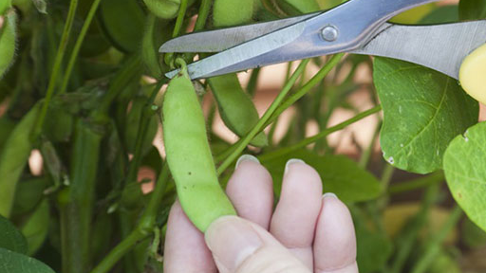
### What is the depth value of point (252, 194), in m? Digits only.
0.354

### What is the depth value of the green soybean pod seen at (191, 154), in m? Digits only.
0.331

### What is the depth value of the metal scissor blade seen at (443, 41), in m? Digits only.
0.364

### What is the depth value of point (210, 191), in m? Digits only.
0.327

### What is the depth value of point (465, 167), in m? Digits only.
0.334

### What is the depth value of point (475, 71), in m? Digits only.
0.360

